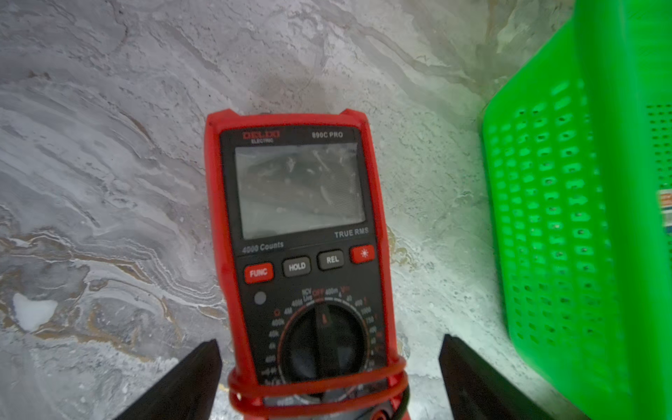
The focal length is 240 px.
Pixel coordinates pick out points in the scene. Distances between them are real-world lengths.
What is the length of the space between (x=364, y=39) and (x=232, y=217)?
15.5cm

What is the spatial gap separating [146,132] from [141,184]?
3.0 centimetres

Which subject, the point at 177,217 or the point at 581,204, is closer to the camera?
the point at 581,204

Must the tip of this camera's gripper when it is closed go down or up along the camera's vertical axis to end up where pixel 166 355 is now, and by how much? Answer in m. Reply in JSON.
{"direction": "down", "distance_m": 0.027}

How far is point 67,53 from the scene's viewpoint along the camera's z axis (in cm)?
13.9

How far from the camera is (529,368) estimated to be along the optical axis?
17.6cm

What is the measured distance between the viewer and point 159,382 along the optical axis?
0.070 m

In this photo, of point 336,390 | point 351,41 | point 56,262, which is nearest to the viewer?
point 336,390

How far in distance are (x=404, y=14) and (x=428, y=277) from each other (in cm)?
18.3

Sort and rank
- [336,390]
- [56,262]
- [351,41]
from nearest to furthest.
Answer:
1. [336,390]
2. [56,262]
3. [351,41]

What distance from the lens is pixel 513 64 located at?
7.45 inches

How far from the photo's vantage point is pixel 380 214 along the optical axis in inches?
4.42

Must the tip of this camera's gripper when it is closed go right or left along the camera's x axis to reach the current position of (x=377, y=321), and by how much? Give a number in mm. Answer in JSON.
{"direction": "right", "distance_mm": 21}

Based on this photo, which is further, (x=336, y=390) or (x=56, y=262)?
(x=56, y=262)

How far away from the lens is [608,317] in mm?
98

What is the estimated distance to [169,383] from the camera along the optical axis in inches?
2.72

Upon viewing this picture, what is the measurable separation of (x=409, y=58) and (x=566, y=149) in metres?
0.116

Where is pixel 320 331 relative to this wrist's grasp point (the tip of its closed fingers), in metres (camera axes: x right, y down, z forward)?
(-0.004, -0.006, 0.000)

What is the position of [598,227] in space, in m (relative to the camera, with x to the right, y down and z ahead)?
(0.112, 0.005, 0.098)

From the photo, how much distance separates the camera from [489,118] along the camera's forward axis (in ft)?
0.533

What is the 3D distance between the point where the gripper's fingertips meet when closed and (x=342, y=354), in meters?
0.009

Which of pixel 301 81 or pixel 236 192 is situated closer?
pixel 236 192

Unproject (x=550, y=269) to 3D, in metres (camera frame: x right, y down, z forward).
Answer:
(0.118, 0.027, 0.126)

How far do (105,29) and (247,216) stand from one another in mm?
154

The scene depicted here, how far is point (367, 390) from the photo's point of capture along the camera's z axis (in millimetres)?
95

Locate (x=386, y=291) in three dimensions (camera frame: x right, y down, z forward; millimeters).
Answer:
(26, 33, 109)
